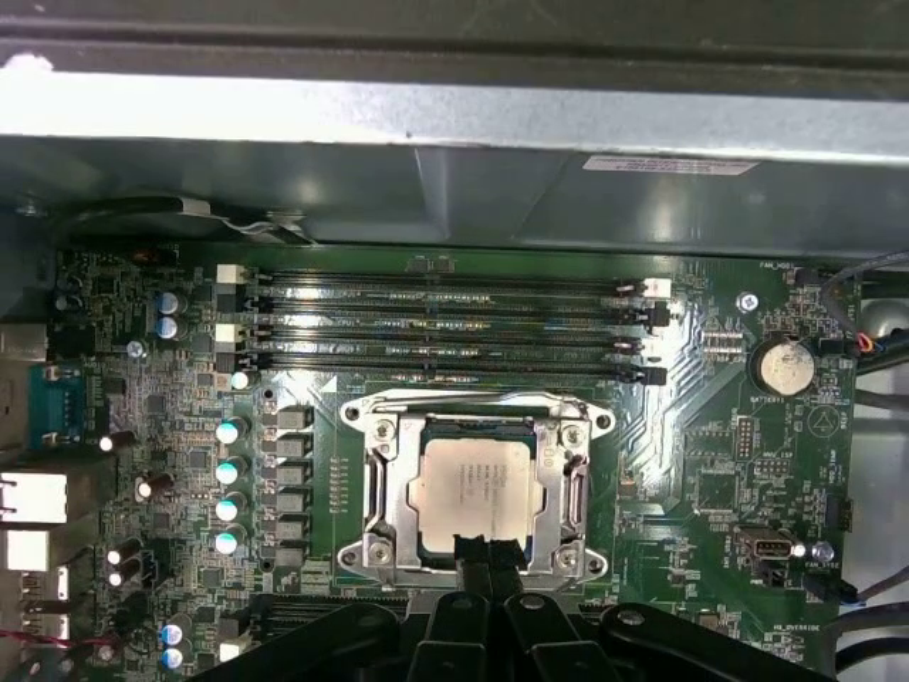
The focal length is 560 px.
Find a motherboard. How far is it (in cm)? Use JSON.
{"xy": [307, 415], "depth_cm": 21.3}
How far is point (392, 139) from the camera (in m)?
0.061
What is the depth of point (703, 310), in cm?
21.3
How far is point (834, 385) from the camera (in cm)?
21.4
